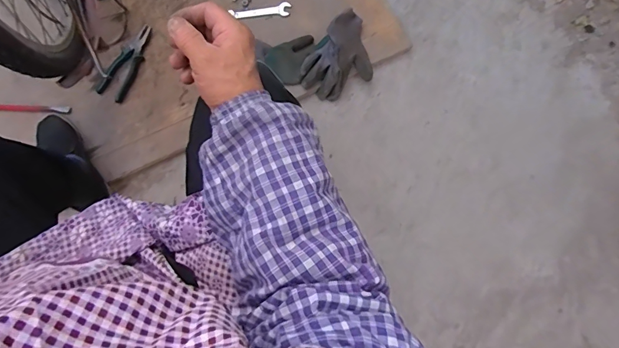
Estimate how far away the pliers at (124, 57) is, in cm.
98.2
